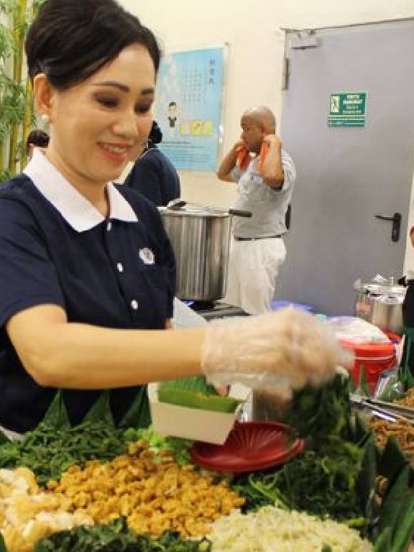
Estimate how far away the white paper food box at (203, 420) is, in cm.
112.1
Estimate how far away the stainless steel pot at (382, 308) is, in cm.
344.1
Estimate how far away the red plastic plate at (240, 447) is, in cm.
116.9
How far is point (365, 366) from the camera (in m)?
2.559
